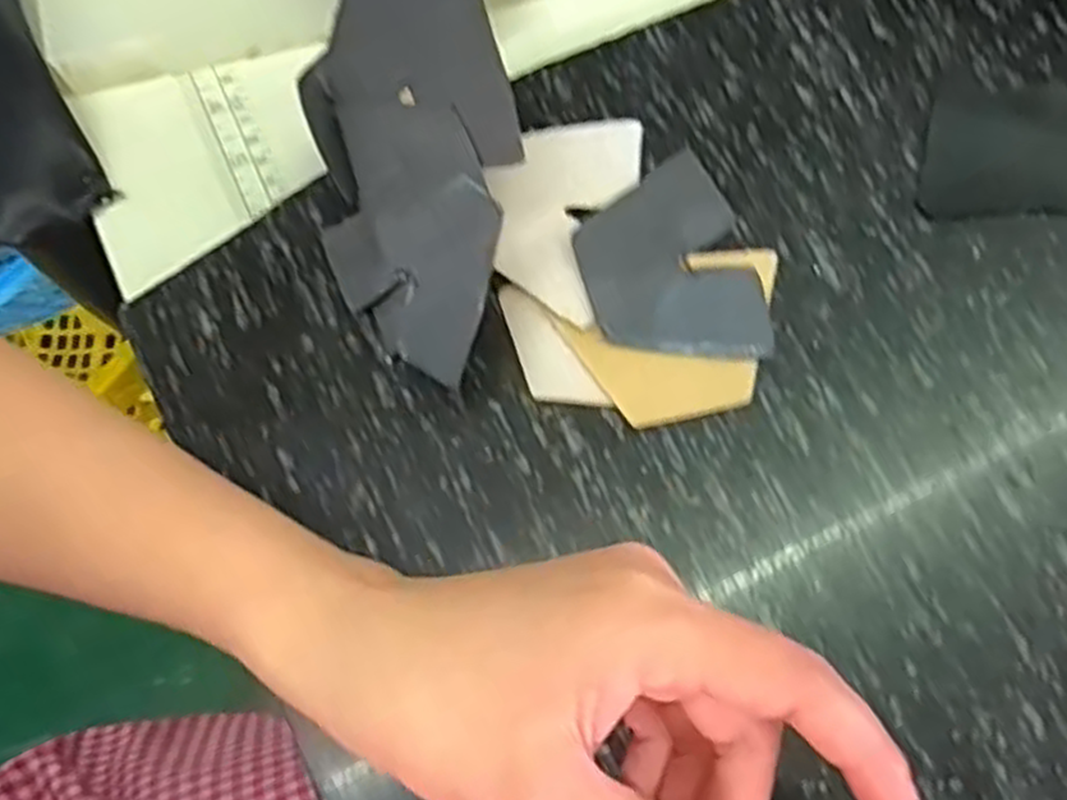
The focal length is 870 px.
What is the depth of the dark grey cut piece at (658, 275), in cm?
30.7
